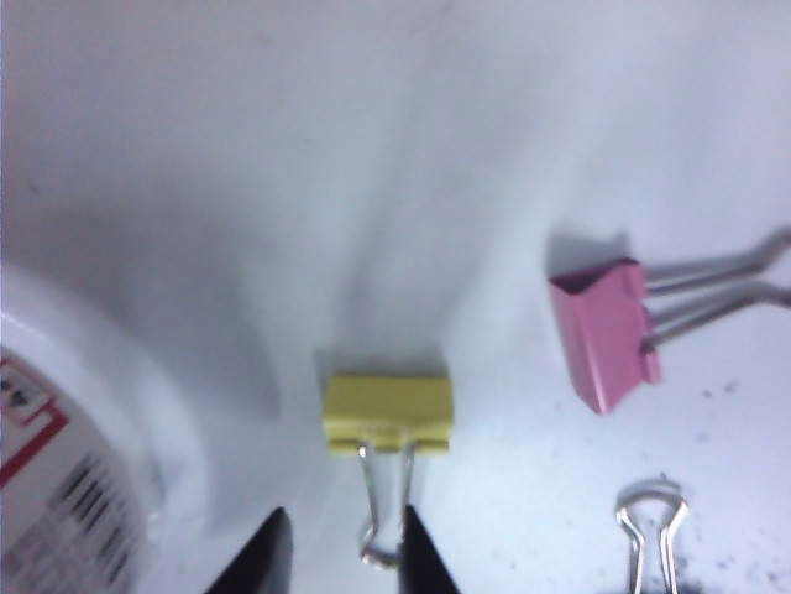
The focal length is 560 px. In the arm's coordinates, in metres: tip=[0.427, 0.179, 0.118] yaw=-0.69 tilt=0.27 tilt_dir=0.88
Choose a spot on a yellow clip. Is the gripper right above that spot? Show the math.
Yellow clip: pixel (388, 413)
Where the gripper would land: (361, 448)
Offset right in the image ≈ 0.006 m
Offset up in the image ≈ 0.010 m
Image right, in the arm's axes = (cos(yaw), sin(yaw)) = (cos(-0.69), sin(-0.69)) = (0.771, -0.637)
Image up, in the arm's axes = (-sin(yaw), cos(yaw)) = (0.637, 0.771)
Move = offset right × image right + offset up × image up = 0.006 × (0.771, -0.637) + 0.010 × (0.637, 0.771) = (0.011, 0.004) m
Goal = tip + move = (0.427, 0.179) + (0.011, 0.004) = (0.438, 0.183) m
Distance to move = √(0.011² + 0.004²) = 0.012 m
Lined up (within 0.02 m)? 0.012 < 0.02, so yes
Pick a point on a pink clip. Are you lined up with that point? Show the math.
Pink clip: pixel (602, 316)
Where the gripper would land: (361, 448)
Offset right in the image ≈ 0.045 m
Offset up in the image ≈ 0.030 m
Image right, in the arm's axes = (cos(yaw), sin(yaw)) = (cos(-0.69), sin(-0.69)) = (0.771, -0.637)
Image up, in the arm's axes = (-sin(yaw), cos(yaw)) = (0.637, 0.771)
Move = offset right × image right + offset up × image up = 0.045 × (0.771, -0.637) + 0.030 × (0.637, 0.771) = (0.054, -0.006) m
Goal = tip + move = (0.427, 0.179) + (0.054, -0.006) = (0.481, 0.173) m
Distance to move = √(0.054² + (-0.006)²) = 0.054 m
Lined up (within 0.02 m)? 0.054 ≥ 0.02, so no
